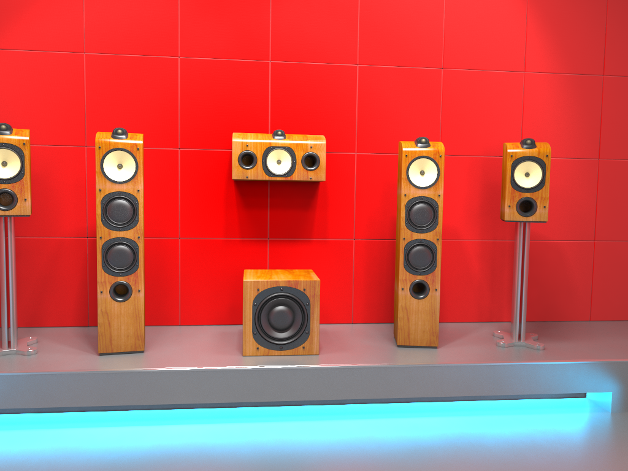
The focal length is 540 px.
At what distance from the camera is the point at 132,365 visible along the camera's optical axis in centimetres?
238

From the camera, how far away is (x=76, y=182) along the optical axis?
2.98 metres

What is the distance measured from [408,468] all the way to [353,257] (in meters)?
1.38

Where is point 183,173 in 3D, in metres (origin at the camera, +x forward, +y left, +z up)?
(3.04, 0.73, 0.35)

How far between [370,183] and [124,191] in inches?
54.3

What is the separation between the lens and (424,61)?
124 inches

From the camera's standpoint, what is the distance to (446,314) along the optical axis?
327cm

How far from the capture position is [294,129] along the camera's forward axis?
3.09m

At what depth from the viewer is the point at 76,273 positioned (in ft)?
9.89

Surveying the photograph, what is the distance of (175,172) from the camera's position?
303 cm

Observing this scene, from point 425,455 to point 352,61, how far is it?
82.7 inches

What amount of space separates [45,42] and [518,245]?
8.89ft

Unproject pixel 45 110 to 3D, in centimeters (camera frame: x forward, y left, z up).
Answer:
(293, 145, 68)

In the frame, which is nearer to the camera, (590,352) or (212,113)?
(590,352)

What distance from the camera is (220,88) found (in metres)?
3.03

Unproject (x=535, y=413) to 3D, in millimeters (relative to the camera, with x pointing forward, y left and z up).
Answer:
(2549, -1039, -835)

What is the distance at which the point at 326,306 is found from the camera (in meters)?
3.19

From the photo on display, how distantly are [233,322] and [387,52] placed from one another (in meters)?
1.79

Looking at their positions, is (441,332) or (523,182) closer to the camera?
(523,182)

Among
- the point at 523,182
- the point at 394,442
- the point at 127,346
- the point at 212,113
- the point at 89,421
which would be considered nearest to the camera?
the point at 394,442

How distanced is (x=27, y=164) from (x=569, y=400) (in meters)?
2.83

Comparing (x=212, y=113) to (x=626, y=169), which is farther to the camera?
(x=626, y=169)

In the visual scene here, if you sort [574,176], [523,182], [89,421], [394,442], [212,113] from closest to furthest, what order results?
[394,442], [89,421], [523,182], [212,113], [574,176]
